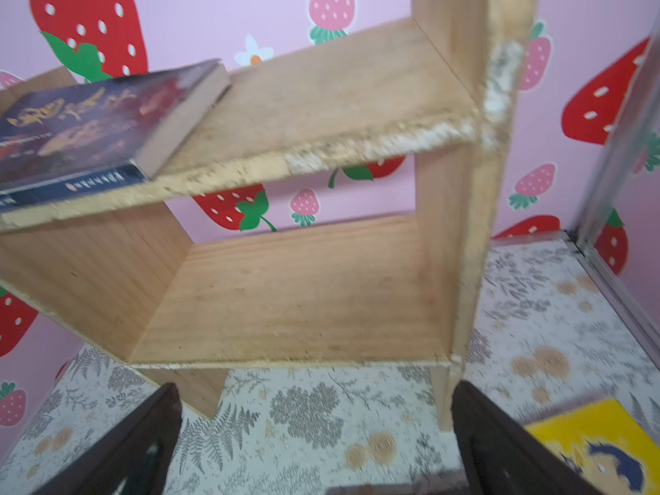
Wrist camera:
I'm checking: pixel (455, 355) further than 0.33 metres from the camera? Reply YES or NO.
NO.

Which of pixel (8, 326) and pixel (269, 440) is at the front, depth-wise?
Pixel (269, 440).

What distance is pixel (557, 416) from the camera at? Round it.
0.38 metres.

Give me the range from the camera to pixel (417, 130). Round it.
0.12 metres.

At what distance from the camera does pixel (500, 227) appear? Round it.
0.62 metres.

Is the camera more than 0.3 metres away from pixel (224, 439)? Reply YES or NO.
YES.

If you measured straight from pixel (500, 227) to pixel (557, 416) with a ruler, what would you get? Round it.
0.35 metres.

